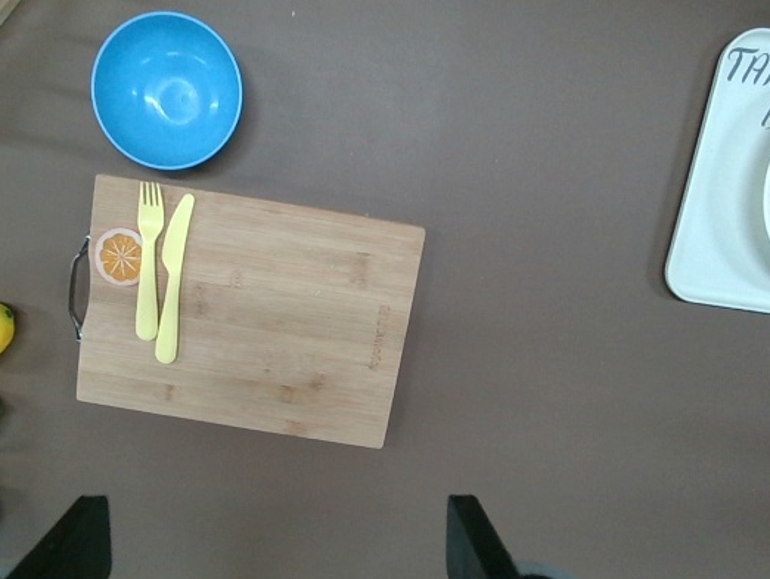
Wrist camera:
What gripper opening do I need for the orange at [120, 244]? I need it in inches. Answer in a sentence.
The width across the orange at [120, 244] works out to 1.8 inches.

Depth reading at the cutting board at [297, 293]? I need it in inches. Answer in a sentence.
The image puts the cutting board at [297, 293] at a depth of 22.8 inches.

